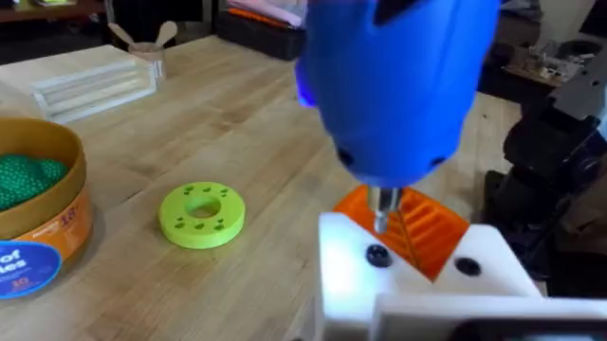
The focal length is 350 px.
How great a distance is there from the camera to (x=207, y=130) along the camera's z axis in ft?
1.743

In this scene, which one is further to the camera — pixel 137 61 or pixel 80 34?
pixel 80 34

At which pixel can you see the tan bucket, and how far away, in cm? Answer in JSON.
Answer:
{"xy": [43, 213], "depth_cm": 24.9}

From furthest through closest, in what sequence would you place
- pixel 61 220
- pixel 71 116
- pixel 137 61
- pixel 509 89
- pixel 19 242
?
1. pixel 509 89
2. pixel 137 61
3. pixel 71 116
4. pixel 61 220
5. pixel 19 242

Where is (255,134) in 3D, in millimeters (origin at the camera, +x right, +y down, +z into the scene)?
(-71, -63, 542)

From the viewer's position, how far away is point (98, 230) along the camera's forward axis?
13.74 inches

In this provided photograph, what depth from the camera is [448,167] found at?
54.7cm

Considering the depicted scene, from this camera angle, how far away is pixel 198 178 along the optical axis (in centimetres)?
43.5

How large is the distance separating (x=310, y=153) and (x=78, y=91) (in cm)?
35.5

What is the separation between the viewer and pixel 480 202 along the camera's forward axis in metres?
0.484

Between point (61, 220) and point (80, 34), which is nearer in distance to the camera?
point (61, 220)

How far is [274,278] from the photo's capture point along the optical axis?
33.3 cm

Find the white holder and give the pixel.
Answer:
[416, 275]

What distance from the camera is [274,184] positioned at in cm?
44.8

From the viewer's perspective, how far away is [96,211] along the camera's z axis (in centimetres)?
36.8

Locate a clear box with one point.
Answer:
[95,85]

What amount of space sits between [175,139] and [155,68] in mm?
195

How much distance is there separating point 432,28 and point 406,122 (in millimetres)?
20

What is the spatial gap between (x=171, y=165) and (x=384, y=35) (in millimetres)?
427

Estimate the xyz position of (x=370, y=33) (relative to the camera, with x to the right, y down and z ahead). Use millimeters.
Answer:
(13, -27, 66)

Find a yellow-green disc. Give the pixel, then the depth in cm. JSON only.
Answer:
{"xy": [202, 213], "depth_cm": 38.0}
